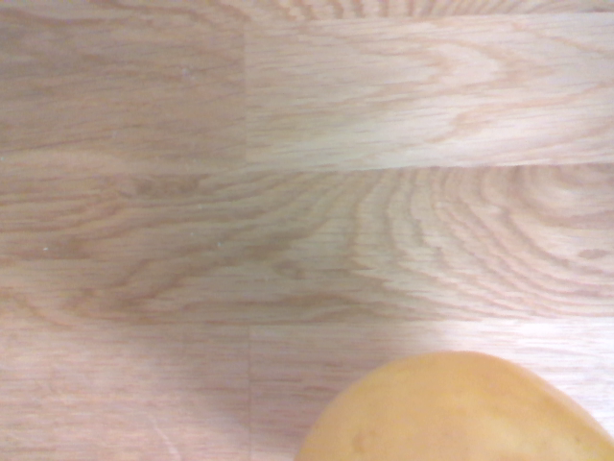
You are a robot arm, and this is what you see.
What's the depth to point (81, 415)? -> Roughly 18.7 centimetres from the viewpoint.
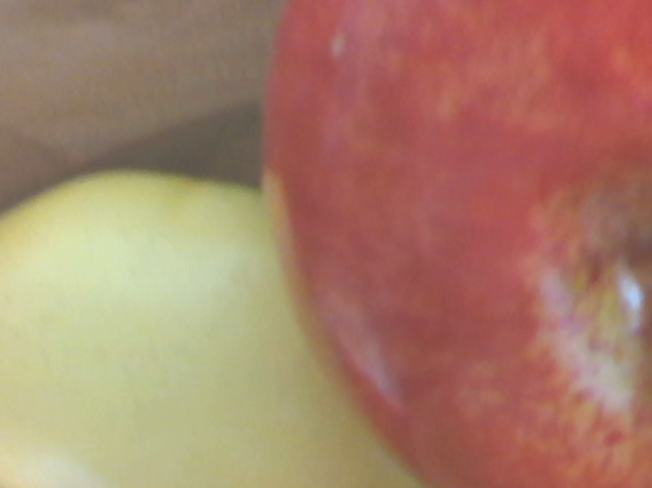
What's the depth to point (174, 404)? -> Roughly 13.4 centimetres from the viewpoint.
